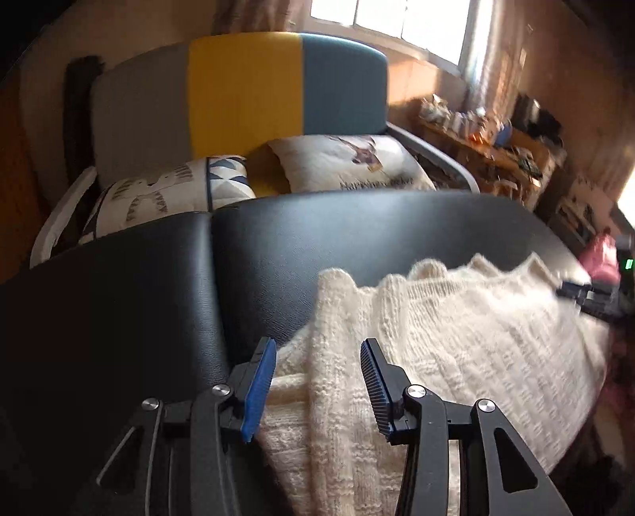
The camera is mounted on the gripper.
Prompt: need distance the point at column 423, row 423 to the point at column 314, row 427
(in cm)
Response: 8.2

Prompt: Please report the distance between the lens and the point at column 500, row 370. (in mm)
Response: 152

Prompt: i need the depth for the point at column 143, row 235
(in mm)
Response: 282

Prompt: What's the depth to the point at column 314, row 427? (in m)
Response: 0.122

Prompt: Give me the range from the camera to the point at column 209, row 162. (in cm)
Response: 59.5

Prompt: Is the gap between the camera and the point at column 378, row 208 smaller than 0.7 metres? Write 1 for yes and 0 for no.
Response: 1

